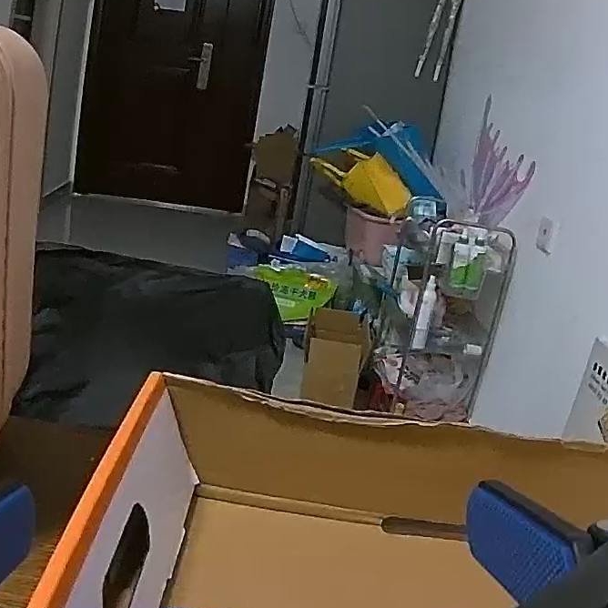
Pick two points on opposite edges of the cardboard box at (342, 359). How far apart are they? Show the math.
True size ≈ 17.8 cm
Opposite edges: (304, 352), (364, 363)
Size in the image = √((364 − 304)² + (363 − 352)²) = 61 px
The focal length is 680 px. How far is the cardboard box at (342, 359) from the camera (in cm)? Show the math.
Depth = focal length × true size / size in the image = 680 × 17.8 / 61 = 198.4 cm
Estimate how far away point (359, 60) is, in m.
2.619
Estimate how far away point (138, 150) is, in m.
4.456
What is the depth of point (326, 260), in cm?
268.6
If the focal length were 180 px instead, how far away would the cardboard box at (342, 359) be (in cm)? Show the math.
Depth = focal length × true size / size in the image = 180 × 17.8 / 61 = 52.5 cm
